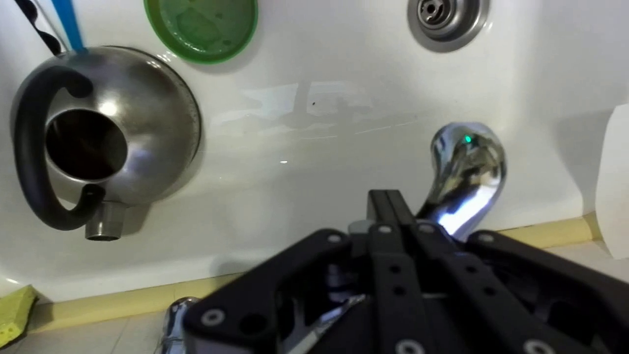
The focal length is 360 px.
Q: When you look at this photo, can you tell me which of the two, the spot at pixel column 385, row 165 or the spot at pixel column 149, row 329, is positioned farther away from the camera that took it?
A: spot at pixel column 385, row 165
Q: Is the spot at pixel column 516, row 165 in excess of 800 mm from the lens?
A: No
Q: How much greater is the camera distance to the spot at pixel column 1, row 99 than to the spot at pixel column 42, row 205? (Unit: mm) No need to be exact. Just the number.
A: 145
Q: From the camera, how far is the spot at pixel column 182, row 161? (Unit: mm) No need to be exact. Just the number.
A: 425
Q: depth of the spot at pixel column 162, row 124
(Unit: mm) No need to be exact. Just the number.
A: 388
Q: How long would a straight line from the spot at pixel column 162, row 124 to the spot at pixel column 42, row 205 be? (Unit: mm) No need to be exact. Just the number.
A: 145
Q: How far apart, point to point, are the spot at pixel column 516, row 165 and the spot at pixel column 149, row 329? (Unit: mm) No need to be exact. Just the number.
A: 502
